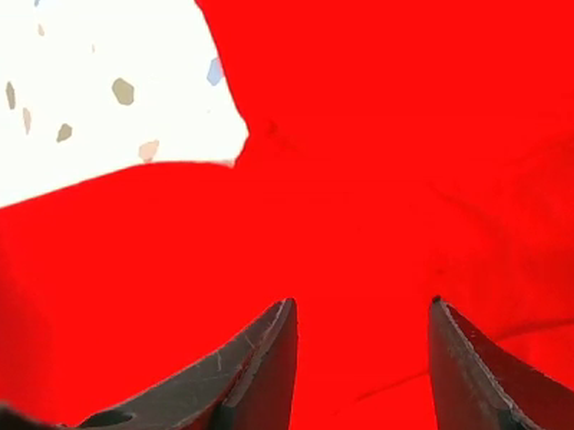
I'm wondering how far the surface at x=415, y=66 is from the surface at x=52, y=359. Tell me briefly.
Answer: Estimated: 324 mm.
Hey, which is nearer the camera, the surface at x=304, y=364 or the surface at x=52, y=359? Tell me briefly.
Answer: The surface at x=304, y=364 is the nearer one.
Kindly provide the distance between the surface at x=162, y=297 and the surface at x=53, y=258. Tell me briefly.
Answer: It comes to 104 mm.
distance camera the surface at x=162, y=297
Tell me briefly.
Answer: Around 337 mm.
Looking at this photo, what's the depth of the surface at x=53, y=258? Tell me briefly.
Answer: 397 mm.
